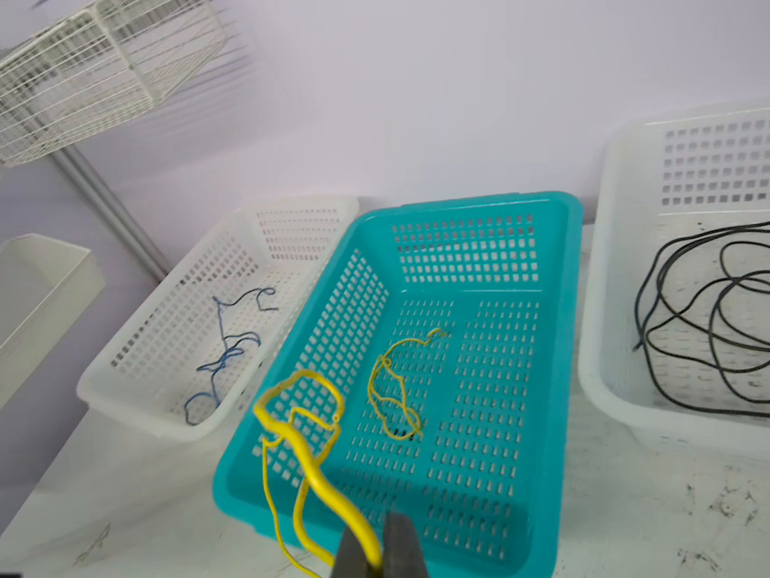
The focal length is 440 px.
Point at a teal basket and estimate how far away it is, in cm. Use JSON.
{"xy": [462, 265], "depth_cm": 52.4}
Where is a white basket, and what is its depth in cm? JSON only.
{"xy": [271, 244], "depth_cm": 71.6}
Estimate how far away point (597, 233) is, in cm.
38.5
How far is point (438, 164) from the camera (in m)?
0.572
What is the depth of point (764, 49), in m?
0.409
